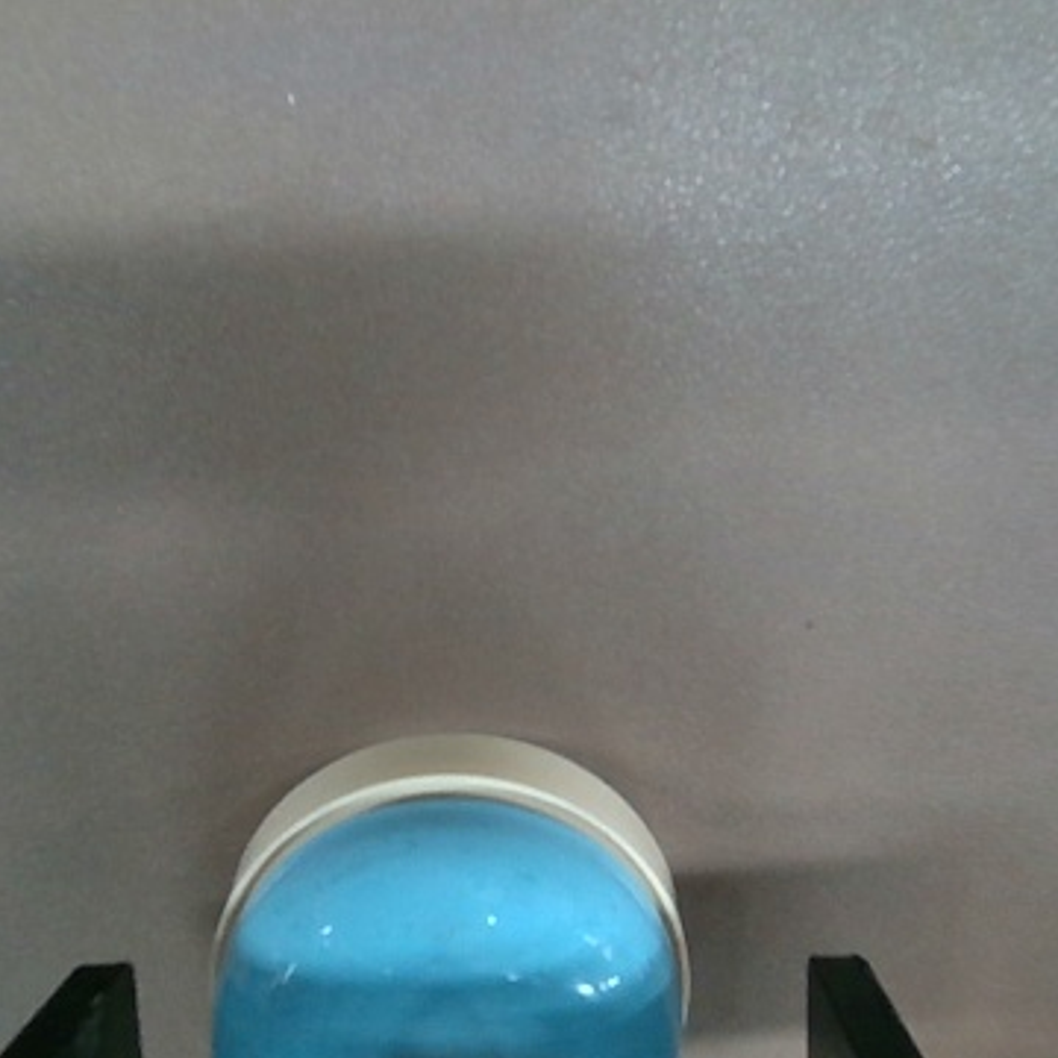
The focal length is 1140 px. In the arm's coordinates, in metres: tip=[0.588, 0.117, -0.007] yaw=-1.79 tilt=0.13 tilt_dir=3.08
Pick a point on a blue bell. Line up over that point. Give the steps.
Blue bell: at (448, 991)
Going straight down, the gripper lands at: (472, 980)
Offset right in the image ≈ -0.001 m
Offset up in the image ≈ 0.022 m
Image right, in the arm's axes = (cos(yaw), sin(yaw)) = (cos(-1.79), sin(-1.79)) = (-0.217, -0.976)
Image up, in the arm's axes = (-sin(yaw), cos(yaw)) = (0.976, -0.217)
Move = offset right × image right + offset up × image up = -0.001 × (-0.217, -0.976) + 0.022 × (0.976, -0.217) = (0.022, -0.004) m
New position = tip + move = (0.588, 0.117) + (0.022, -0.004) = (0.610, 0.113) m
Distance to move = √(0.022² + (-0.004)²) = 0.022 m
Lined up already (within 0.02 m)? 0.022 ≥ 0.02, so no
